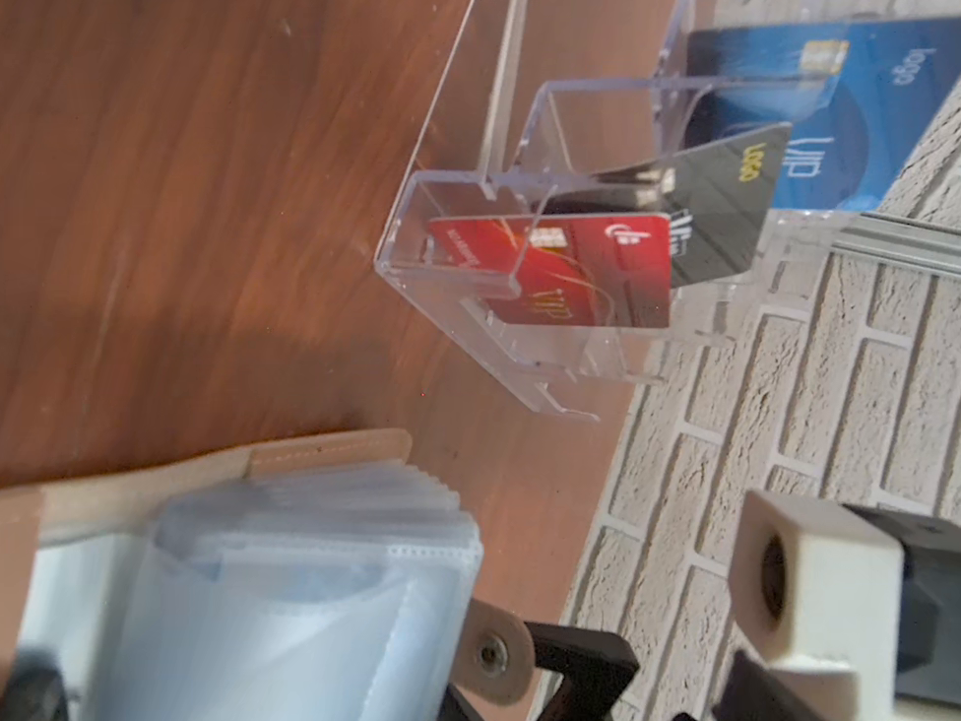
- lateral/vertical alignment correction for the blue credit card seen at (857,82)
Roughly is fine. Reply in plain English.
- 10 cm to the right and 6 cm up, then it's aligned.
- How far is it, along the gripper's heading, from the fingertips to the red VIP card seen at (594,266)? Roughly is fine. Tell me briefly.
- Close to 9 cm.
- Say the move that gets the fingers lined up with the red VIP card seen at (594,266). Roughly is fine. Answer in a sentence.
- I'd say 5 cm to the right and 2 cm up.
